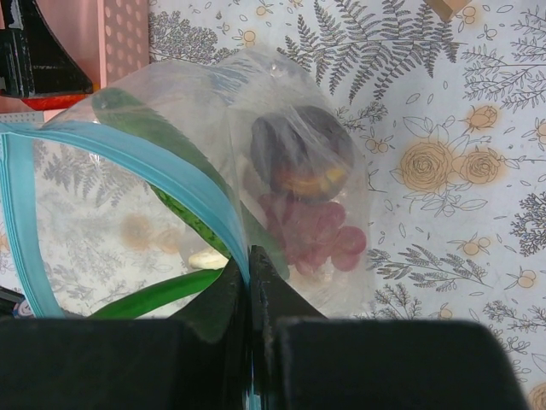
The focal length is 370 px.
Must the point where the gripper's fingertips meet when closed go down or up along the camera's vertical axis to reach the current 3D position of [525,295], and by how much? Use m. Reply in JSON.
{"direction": "down", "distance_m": 0.054}

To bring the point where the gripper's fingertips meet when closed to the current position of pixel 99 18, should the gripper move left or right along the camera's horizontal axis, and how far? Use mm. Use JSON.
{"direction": "left", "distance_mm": 132}

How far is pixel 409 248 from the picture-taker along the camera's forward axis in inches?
12.80

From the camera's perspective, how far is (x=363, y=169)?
32.7 cm

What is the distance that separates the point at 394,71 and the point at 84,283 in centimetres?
38.9

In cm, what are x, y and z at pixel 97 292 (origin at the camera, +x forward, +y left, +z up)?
(40.7, 20.0, -10.0)

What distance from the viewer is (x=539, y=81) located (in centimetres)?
29.3

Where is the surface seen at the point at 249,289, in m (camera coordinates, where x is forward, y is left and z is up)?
(0.105, 0.007, -0.024)

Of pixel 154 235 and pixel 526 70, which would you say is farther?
pixel 154 235

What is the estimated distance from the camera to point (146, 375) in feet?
0.098

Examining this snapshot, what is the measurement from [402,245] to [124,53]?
0.972 feet

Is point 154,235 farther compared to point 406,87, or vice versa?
point 154,235

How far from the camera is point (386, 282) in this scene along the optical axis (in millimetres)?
332

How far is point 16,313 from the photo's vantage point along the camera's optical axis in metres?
0.432

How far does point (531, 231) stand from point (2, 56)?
440 millimetres

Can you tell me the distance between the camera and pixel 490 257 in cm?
31.1

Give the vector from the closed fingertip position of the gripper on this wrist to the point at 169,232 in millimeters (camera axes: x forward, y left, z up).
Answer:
(230, 99, -9)

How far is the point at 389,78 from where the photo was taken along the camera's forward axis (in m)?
0.318

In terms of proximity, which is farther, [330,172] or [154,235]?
[154,235]

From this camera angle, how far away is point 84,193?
398 millimetres

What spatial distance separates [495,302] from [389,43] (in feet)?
0.764

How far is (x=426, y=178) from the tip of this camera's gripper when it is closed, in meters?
0.222

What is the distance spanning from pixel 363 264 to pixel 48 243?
355 millimetres

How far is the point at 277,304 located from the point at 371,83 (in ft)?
0.918

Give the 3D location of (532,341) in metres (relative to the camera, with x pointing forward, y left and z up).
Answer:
(0.309, -0.212, -0.111)
